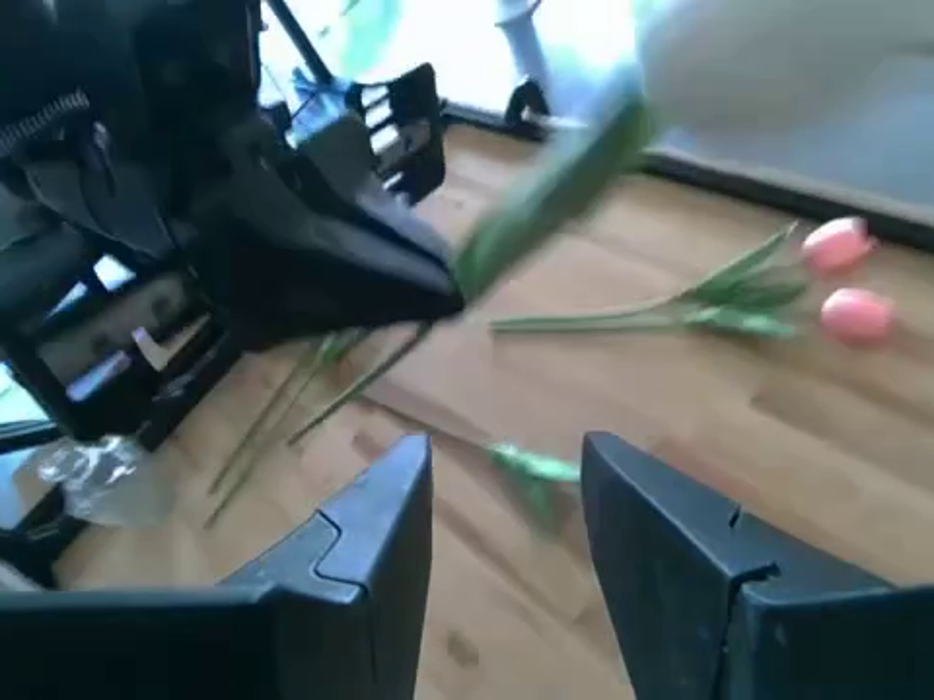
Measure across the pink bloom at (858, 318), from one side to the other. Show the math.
Real size ≈ 4.1 cm
Edge pixels: (858, 288), (858, 341)
Size in pixels = 341 − 288 = 53 px
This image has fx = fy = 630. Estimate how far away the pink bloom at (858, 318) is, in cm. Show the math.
Distance from the camera = focal length × real size ÷ size in pixels = 630 × 4.1 ÷ 53 = 48.7 cm
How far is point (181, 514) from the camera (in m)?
0.674
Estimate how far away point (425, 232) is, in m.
0.187
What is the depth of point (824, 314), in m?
0.495
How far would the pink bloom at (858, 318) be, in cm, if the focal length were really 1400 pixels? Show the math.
Distance from the camera = focal length × real size ÷ size in pixels = 1400 × 4.1 ÷ 53 = 108.3 cm
